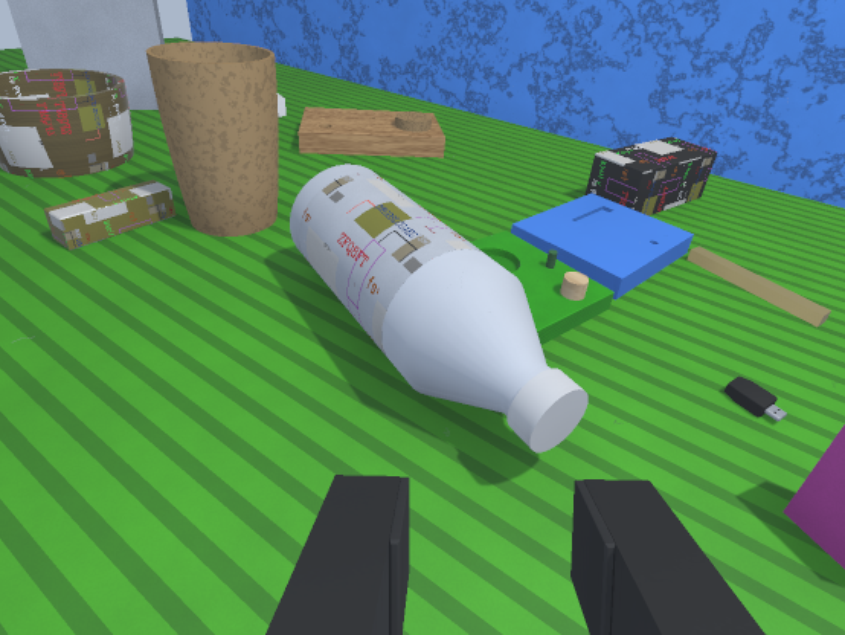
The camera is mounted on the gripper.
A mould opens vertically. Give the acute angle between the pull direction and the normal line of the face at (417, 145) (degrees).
90
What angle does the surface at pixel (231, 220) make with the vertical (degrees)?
7
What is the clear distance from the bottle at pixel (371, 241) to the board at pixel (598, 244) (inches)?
4
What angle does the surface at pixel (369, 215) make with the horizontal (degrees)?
24
